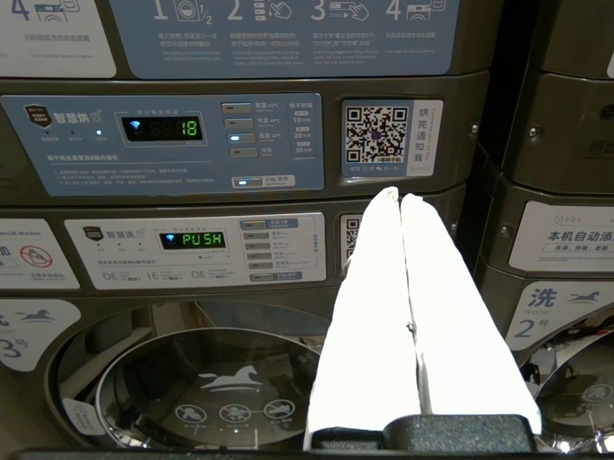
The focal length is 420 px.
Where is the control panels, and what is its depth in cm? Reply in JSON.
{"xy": [162, 144], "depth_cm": 39.3}
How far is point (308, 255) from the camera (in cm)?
49.8
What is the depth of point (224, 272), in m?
0.496
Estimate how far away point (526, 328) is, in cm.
61.8
